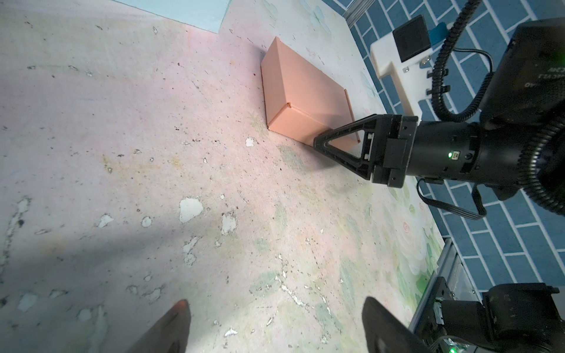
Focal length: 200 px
how far in front of the tool tip is the box at column 307, row 102, along the approach
A. 21 centimeters
B. 14 centimeters
Answer: A
For the box at column 307, row 102, what's the left/right correction for the gripper?
A. 4 centimeters to the right
B. 4 centimeters to the left
Answer: A
